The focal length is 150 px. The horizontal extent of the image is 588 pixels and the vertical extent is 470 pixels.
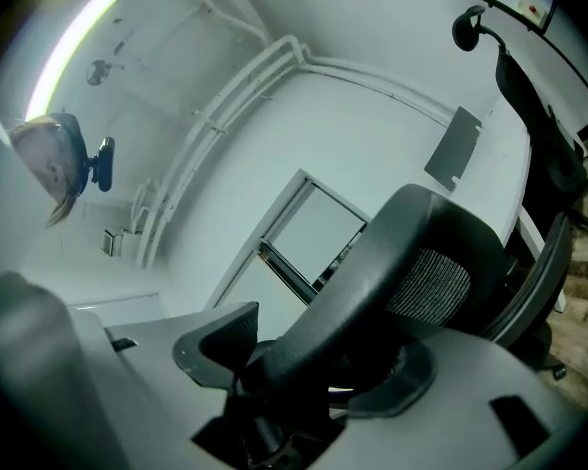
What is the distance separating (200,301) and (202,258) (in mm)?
513

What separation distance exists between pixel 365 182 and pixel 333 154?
0.362 metres

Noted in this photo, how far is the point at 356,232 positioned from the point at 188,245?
75.21 inches

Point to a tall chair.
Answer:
(544, 128)

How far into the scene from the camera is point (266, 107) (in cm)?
144.9

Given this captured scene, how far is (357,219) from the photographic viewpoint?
1197 millimetres

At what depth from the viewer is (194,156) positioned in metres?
1.376

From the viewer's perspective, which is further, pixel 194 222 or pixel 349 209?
pixel 194 222

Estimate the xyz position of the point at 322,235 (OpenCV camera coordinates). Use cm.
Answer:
(24.8, 0.5, 129.8)

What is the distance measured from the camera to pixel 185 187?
1.528 meters

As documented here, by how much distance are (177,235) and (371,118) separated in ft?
8.544

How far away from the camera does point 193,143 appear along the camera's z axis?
4.336 ft

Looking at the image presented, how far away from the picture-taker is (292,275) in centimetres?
136.2

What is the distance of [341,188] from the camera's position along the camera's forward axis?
1087 millimetres

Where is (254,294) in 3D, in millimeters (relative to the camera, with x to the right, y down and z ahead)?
(-402, 599, 1454)

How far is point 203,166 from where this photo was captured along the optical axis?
5.645 feet
